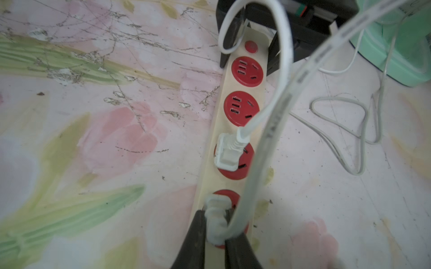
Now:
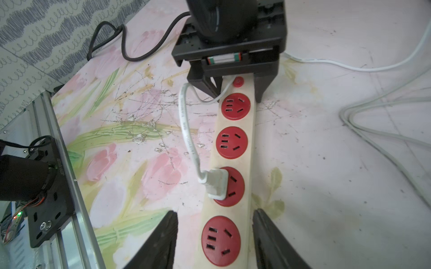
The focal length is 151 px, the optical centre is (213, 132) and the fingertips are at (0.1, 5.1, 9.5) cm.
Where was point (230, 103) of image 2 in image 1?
[242, 66]
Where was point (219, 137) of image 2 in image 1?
[229, 99]
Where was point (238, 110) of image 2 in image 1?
[251, 76]
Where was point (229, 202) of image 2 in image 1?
[238, 175]
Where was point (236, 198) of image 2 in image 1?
[246, 170]
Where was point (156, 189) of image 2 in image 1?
[112, 159]
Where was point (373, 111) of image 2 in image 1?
[324, 102]
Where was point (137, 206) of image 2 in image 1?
[72, 187]
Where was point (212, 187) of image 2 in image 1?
[237, 152]
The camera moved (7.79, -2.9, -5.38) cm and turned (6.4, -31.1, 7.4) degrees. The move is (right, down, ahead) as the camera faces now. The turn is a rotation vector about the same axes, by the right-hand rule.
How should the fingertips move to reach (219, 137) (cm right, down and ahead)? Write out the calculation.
In image 1: (229, 99)
Lens distortion: small
Corrected for the turn = (229, 99) rotated by (-6.4, 31.1, -7.4) degrees = (321, 103)
Parallax in x = 321 - 219 = 102 px
Pixels from centre = 321 - 213 = 108 px
Depth = (focal length * move right - pixels from centre * move ahead) / parallax = (151 * 7.79 - 108 * (-5.38)) / 102 = (1176.29 - (-581.04)) / 102 = 1757.33 / 102 = 17.2 cm
Right of the camera = (x - centre x) * depth / focal length = (219 - 213) * 17.2 / 151 = 0.7 cm
Down from the camera = (y - centre y) * depth / focal length = (137 - 132) * 17.2 / 151 = 0.6 cm
Offset = (right, down, depth) - fingertips = (0.7, 0.6, 17.2) - (0.1, 5.1, 9.5) = (0.6, -4.5, 7.7) cm
Between the fingers? no
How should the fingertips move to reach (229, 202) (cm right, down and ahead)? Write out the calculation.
In image 1: (238, 175)
Lens distortion: small
Corrected for the turn = (238, 175) rotated by (-6.4, 31.1, -7.4) degrees = (356, 200)
Parallax in x = 356 - 229 = 127 px
Pixels from centre = 356 - 213 = 143 px
Depth = (focal length * move right - pixels from centre * move ahead) / parallax = (151 * 7.79 - 143 * (-5.38)) / 127 = (1176.29 - (-769.34)) / 127 = 1945.63 / 127 = 15.3 cm
Right of the camera ~ 1.7 cm
Down from the camera ~ 6.7 cm
Offset = (right, down, depth) - fingertips = (1.7, 6.7, 15.3) - (0.1, 5.1, 9.5) = (1.6, 1.6, 5.8) cm
Between the fingers? no
